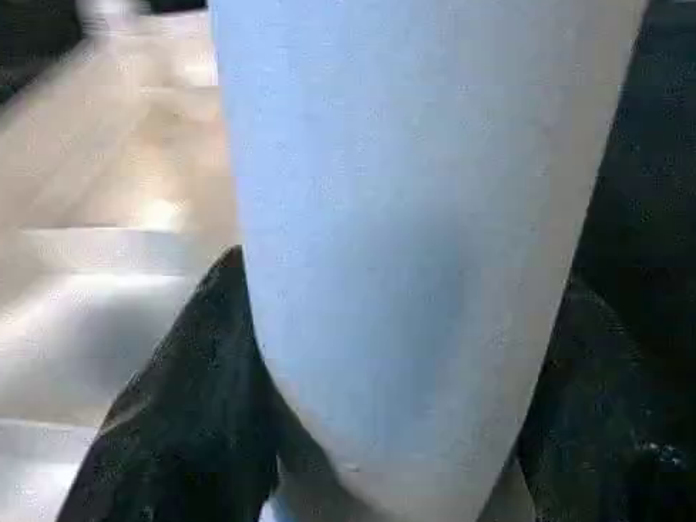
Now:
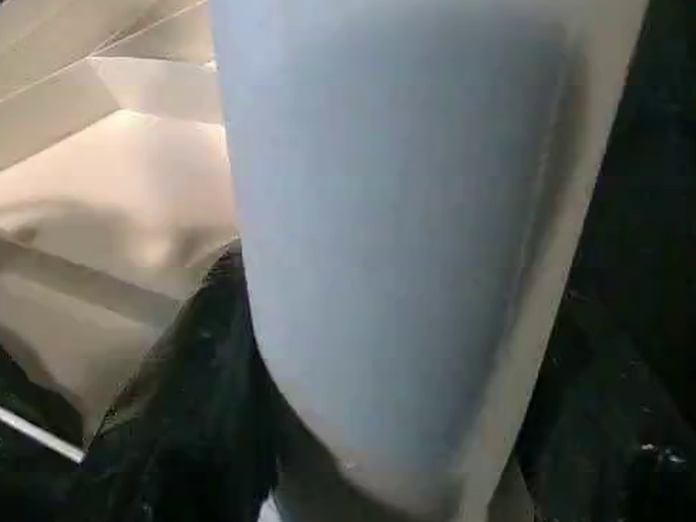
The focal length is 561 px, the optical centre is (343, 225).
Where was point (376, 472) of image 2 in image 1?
moved
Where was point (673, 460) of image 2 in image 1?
on the gripper
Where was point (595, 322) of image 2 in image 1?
on the gripper
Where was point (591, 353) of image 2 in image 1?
on the gripper
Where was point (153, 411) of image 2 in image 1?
on the gripper
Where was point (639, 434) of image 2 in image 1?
on the gripper
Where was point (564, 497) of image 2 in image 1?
on the gripper
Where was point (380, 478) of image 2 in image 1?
moved
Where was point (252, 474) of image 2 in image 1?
on the gripper
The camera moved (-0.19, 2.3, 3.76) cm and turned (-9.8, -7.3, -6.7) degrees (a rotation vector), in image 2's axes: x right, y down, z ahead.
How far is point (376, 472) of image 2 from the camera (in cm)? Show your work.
In image 1: it moved, so can't triangulate
Estimated depth ≈ 7.0 cm
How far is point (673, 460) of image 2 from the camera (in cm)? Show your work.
In image 1: it moves with the camera, so can't triangulate
Estimated depth ≈ 5.8 cm
